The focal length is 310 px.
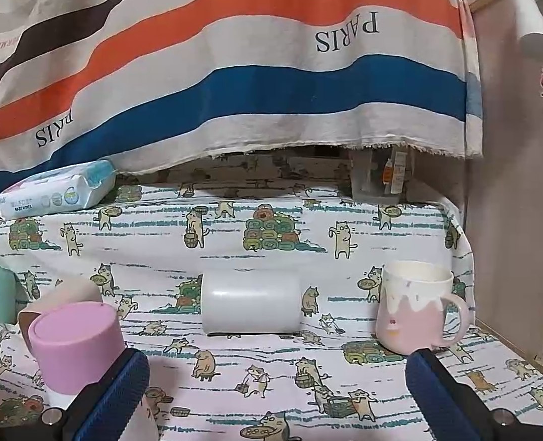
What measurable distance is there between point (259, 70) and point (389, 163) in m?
0.209

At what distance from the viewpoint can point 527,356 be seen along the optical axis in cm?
25.4

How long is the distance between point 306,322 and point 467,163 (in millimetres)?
352

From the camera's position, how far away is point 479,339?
1.026 feet

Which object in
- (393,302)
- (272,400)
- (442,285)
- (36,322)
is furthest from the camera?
(393,302)

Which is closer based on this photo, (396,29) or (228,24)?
(396,29)

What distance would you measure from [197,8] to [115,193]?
1.076ft

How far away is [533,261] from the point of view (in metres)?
0.274

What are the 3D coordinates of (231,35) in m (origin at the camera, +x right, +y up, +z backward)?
(-0.051, 0.240, -0.344)

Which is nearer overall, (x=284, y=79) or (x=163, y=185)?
(x=284, y=79)

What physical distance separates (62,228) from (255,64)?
355mm

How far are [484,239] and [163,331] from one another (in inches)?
18.31

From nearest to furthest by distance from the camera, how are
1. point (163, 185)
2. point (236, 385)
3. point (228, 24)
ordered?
1. point (236, 385)
2. point (228, 24)
3. point (163, 185)

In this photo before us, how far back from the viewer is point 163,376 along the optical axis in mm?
262

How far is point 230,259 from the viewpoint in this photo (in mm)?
410

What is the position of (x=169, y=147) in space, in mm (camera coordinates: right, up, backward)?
(-152, 111, -436)

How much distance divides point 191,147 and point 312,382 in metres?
0.338

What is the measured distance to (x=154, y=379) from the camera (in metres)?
0.257

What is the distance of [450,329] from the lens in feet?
1.070

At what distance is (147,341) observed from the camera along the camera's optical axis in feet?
1.078

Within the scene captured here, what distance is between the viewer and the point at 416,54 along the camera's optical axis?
0.325 meters

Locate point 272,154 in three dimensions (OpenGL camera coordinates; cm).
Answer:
(0.1, 12.0, -55.6)

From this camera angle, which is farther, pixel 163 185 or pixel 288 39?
pixel 163 185
